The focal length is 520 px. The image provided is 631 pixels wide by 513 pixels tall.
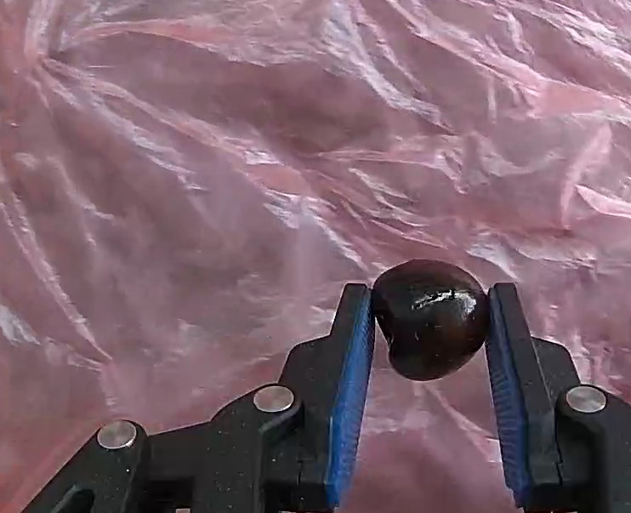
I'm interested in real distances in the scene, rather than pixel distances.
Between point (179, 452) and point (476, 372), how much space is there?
121 millimetres

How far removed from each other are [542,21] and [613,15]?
0.037 metres

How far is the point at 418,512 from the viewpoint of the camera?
0.559 feet

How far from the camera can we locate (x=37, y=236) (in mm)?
179

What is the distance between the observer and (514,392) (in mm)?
82

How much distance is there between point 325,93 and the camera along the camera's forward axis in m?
0.178

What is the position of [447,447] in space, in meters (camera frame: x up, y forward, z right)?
(-0.069, 0.171, 0.043)

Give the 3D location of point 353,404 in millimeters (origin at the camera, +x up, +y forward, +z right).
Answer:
(-27, 93, 6)

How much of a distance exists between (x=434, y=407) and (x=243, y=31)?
15.1 centimetres

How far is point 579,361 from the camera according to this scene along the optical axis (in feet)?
0.556

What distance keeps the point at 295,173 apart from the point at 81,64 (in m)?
0.097

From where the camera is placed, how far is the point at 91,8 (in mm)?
181

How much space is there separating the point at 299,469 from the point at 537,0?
19.0 centimetres

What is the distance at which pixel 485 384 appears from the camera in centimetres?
17.3

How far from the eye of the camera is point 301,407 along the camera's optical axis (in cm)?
8.4

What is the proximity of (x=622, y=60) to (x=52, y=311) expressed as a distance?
0.244 metres

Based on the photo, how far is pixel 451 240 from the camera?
0.174 meters

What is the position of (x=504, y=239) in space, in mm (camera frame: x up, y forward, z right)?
(5, 173, 65)
